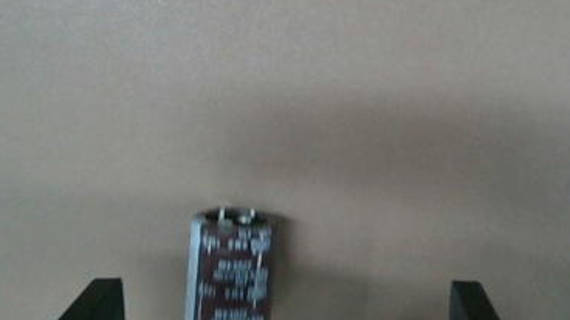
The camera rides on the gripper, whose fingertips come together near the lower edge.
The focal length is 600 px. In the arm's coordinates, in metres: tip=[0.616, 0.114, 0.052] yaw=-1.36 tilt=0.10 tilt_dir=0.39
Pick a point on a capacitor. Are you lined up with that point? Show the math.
Capacitor: pixel (231, 251)
Spot straight below the gripper: (299, 262)
Error right in the image ≈ -0.020 m
Error up in the image ≈ 0.011 m
Image right, in the arm's axes = (cos(yaw), sin(yaw)) = (cos(-1.36), sin(-1.36)) = (0.209, -0.978)
Image up, in the arm's axes = (-sin(yaw), cos(yaw)) = (0.978, 0.209)
Move = error right · image right + error up · image up = -0.020 · (0.209, -0.978) + 0.011 · (0.978, 0.209) = (0.007, 0.022) m
Target = tip + move = (0.616, 0.114) + (0.007, 0.022) = (0.623, 0.136) m
Distance to move = √(0.007² + 0.022²) = 0.023 m
Lined up (within 0.02 m)? 0.023 ≥ 0.02, so no
